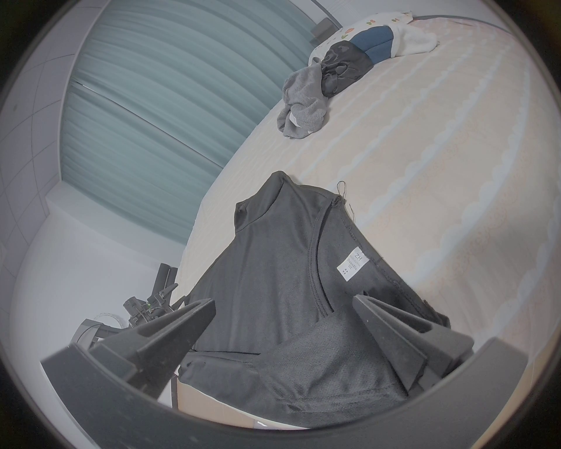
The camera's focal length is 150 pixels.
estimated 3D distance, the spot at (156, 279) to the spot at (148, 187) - 1278 mm
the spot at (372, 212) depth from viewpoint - 148 mm
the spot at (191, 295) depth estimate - 463 mm
